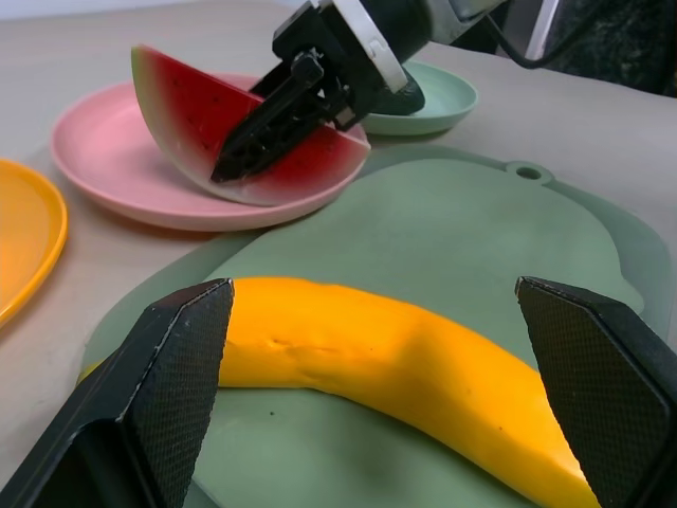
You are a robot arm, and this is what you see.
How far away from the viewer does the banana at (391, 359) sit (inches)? I'd say 5.6 inches.
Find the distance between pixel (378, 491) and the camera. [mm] Pixel (378, 491) sits about 132 millimetres away.
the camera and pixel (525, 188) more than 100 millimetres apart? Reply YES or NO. YES
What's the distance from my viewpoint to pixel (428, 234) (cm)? It's 24.8 centimetres away.
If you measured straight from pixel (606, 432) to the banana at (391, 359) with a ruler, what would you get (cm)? Approximately 7.8 centimetres.
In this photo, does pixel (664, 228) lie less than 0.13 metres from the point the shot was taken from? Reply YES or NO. NO
